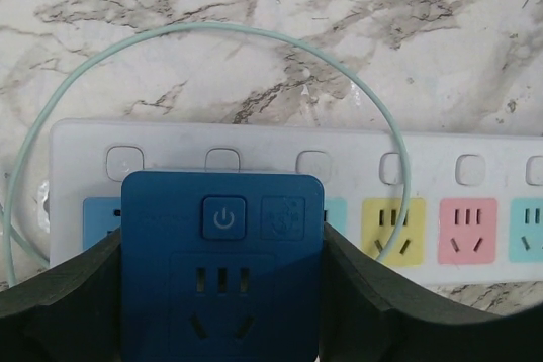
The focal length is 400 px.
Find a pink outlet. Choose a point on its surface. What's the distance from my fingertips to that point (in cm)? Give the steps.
Where the fingertips would meet: at (228, 231), depth ≈ 14.9 cm
Pink outlet: at (468, 220), depth ≈ 20.5 cm
Forward = object depth − fingertip depth = 20.5 − 14.9 = 5.6 cm
Right of the fingertips ≈ 12.3 cm
Down from the fingertips ≈ 0.2 cm
Straight-line distance = √(forward² + right² + down²) = √(5.6² + 12.3² + 0.2²) = 13.5 cm
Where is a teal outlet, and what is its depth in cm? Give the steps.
Pixel: (536, 216)
Edge pixels: (536, 198), (536, 261)
Size in the image = 261 − 198 = 63 px
Physical size ≈ 3.5 cm
Distance from the camera = focal length × physical size ÷ size in the image = 400 × 3.5 ÷ 63 = 22.2 cm
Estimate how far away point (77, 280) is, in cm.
9.0
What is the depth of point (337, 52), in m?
0.220
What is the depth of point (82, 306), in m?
0.088
